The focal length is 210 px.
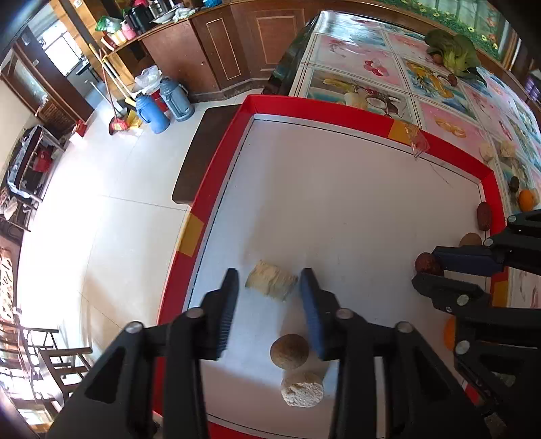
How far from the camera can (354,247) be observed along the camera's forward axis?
13.1 cm

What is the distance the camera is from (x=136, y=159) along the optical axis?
4.163 ft

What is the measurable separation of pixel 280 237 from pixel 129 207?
135.4cm

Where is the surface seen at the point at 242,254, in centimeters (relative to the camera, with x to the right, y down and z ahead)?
(-1.7, 2.1, 13.8)

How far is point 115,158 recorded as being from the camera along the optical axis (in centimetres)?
134.2

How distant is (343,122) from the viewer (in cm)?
15.4

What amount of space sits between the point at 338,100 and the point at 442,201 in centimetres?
14.5

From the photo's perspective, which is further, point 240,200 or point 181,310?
point 240,200

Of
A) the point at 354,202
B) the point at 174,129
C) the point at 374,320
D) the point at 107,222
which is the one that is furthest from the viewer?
the point at 174,129

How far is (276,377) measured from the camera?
109mm

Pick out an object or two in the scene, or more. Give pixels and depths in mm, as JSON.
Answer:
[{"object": "brown ball", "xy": [289, 351], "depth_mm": 99}]

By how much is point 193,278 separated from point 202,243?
2.5 cm

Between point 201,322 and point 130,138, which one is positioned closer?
point 201,322

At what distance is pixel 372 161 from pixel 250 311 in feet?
0.48

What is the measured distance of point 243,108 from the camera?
0.15 meters

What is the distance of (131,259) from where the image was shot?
101.5 cm

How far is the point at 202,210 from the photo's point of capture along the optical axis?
13.2 centimetres

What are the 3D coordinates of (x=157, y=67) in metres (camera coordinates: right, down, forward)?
(-0.849, -1.186, 1.080)
